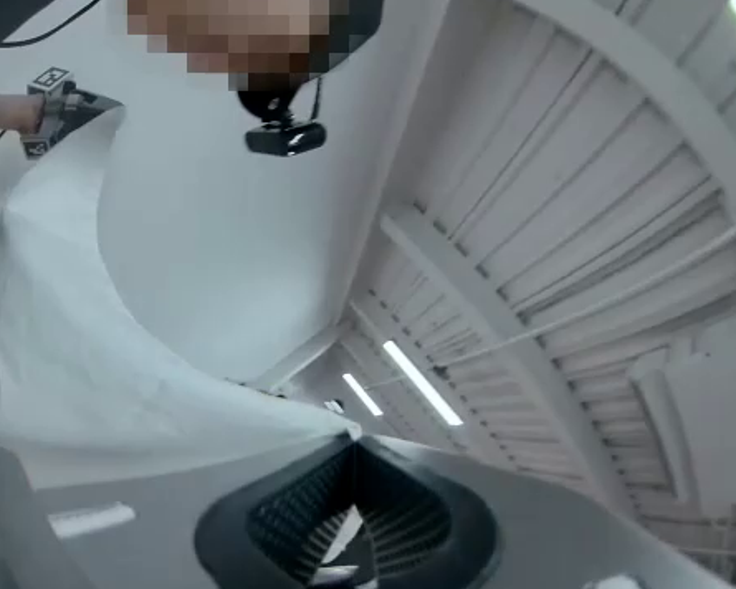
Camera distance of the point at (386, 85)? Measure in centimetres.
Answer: about 114.4 cm
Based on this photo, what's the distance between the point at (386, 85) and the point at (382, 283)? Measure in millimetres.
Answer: about 2436 mm
